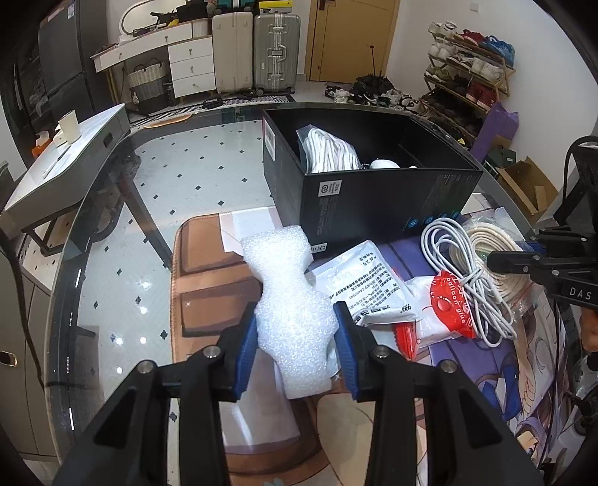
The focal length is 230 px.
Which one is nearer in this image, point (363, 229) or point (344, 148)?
point (363, 229)

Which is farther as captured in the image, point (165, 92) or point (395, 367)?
point (165, 92)

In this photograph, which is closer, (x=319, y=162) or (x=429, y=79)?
(x=319, y=162)

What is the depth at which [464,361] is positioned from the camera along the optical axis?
12.6cm

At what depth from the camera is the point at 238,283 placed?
0.15 meters

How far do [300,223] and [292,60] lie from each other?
1.85 m

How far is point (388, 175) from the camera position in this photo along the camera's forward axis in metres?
0.12

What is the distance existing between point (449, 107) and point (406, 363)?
1.88m

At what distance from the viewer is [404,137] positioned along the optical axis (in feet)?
0.76

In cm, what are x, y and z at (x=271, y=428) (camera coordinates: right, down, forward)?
(-1.5, 10.3, 10.1)

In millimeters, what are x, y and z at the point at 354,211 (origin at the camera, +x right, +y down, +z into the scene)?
(36, -23, 139)

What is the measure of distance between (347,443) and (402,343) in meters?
0.07

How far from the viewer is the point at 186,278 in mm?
153

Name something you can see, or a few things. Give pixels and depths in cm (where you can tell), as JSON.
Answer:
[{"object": "smooth white coiled cable", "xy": [467, 273]}, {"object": "round glass tabletop", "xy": [123, 232]}, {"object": "black cardboard box", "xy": [374, 202], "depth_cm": 13.9}]

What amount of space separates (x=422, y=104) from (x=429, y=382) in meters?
2.06

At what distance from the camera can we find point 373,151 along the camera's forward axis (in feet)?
0.80

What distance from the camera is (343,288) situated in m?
0.15

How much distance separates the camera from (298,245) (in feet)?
0.42
